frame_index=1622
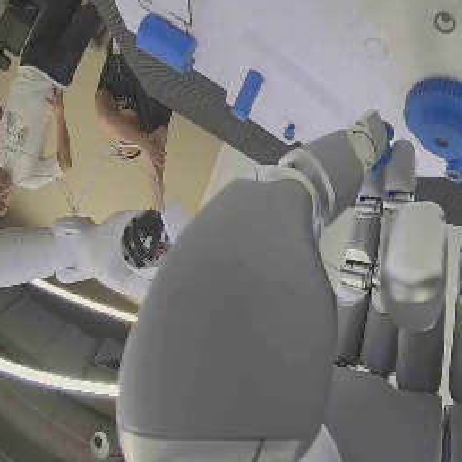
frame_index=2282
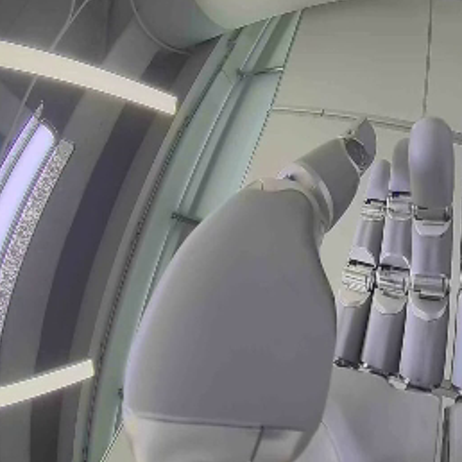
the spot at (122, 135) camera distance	71.0 inches
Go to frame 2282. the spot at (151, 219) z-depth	73.0 inches
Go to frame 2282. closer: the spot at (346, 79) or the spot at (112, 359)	the spot at (346, 79)
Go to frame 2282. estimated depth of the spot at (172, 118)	71.5 inches
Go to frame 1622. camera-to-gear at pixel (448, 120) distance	3.7 inches
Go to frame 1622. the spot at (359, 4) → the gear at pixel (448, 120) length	2.9 inches
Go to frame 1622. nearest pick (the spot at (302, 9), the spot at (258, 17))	the spot at (302, 9)
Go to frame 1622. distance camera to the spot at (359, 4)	3.6 inches
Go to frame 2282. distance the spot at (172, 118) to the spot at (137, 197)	20.9 inches
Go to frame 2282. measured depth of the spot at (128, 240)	69.2 inches
